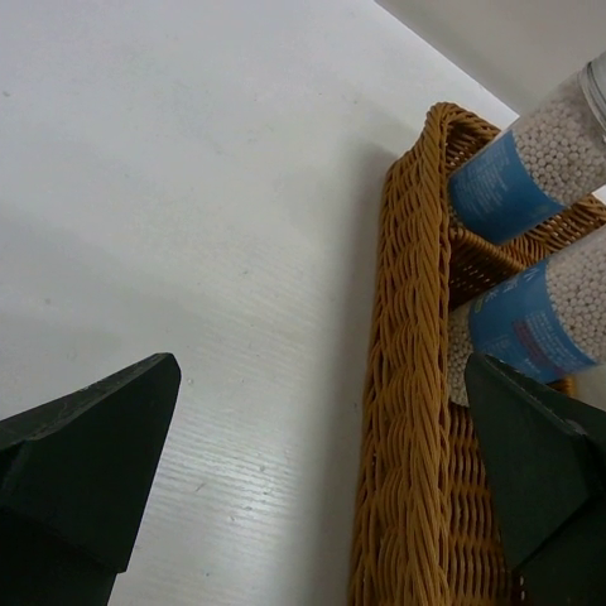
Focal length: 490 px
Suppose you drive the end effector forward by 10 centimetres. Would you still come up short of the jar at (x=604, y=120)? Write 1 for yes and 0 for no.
1

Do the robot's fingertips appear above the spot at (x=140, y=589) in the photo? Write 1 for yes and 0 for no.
1.

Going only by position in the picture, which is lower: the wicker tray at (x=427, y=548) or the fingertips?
The wicker tray at (x=427, y=548).

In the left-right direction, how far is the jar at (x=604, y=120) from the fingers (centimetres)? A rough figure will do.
Right by 13 centimetres.

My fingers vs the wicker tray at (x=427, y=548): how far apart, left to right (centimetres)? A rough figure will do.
Right by 4 centimetres.

